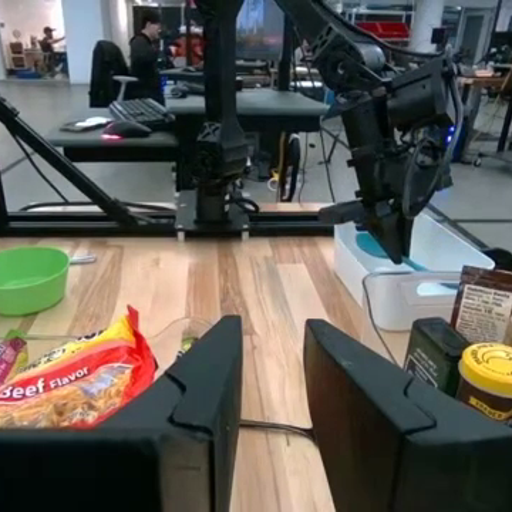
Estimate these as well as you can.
**To keep clear of the ramen packet at column 91, row 376, should the operator jog the gripper to the left or right, as seen in the camera image?**
Right

**To approach the ramen packet at column 91, row 376 from its side facing toward the gripper, should you come in from the left or right, in the camera's view?**
Right

